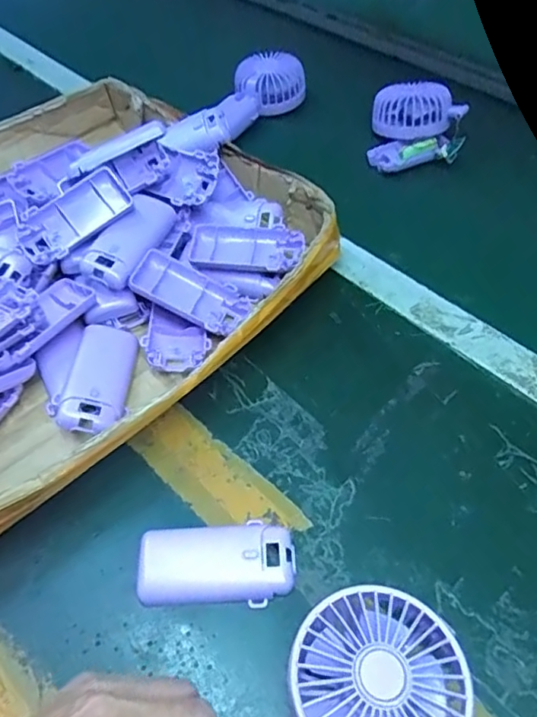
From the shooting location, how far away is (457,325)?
1.529 ft

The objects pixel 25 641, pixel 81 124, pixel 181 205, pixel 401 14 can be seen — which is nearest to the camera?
pixel 25 641

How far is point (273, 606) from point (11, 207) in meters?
0.40

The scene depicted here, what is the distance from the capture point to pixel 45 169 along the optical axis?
20.36 inches

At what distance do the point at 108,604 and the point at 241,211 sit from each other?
337mm

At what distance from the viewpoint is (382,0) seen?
1.14 m

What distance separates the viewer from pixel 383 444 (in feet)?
1.32

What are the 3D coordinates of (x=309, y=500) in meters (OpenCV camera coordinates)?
(0.027, 0.095, 0.373)

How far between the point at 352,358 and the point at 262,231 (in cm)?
13.8

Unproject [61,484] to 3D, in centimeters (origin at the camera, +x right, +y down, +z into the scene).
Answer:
(-13.2, 8.0, 35.3)

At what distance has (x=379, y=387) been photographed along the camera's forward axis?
43.3cm

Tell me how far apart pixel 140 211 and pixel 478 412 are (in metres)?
0.32

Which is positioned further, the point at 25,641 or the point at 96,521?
the point at 96,521

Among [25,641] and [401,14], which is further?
[401,14]

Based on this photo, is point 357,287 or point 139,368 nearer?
point 139,368

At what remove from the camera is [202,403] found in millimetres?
419

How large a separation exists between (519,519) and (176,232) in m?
0.35

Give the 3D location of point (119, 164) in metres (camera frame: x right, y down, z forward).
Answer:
(-0.130, -0.169, 0.485)

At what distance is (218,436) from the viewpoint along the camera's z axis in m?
0.40

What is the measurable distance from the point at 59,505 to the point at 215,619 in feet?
0.42

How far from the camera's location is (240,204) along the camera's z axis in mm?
513

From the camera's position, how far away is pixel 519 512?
369mm

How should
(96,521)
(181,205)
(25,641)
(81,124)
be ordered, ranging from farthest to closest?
1. (81,124)
2. (181,205)
3. (96,521)
4. (25,641)
